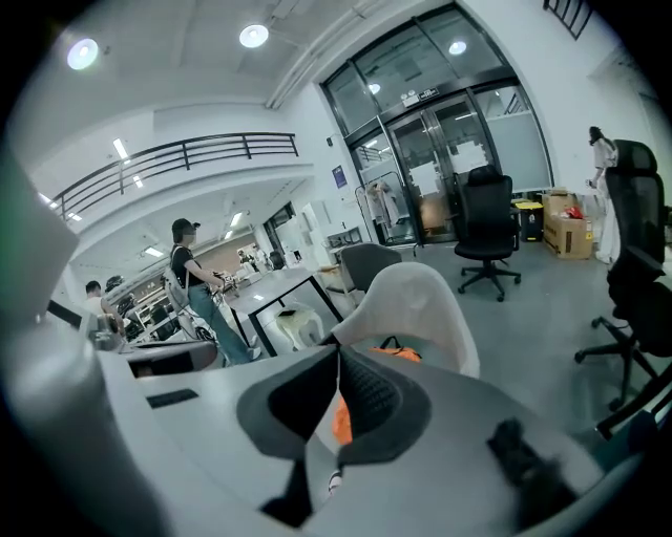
From where the camera stands, is the chair at (420, 305) or the surface at (471, 196) closer? Answer in a sentence.
Of the two, the chair at (420, 305) and the surface at (471, 196), the one nearest the camera is the chair at (420, 305).
From where the camera stands, is the surface at (452, 187) or the surface at (369, 276) closer? Answer in a sentence.
Of the two, the surface at (452, 187) and the surface at (369, 276), the one nearest the camera is the surface at (369, 276).
From where the camera stands, is the surface at (216, 324) or the surface at (316, 234) closer? Answer in a sentence.
Of the two, the surface at (216, 324) and the surface at (316, 234), the one nearest the camera is the surface at (216, 324).
From where the camera stands, is the surface at (225, 250) or the surface at (476, 217) closer? Answer in a sentence.
Of the two, the surface at (225, 250) and the surface at (476, 217), the one nearest the camera is the surface at (476, 217).
What distance is there between the chair at (420, 305) and the surface at (476, 217)? Answer in a sentence.
The segment joining the chair at (420, 305) and the surface at (476, 217) has a length of 1.54 m.
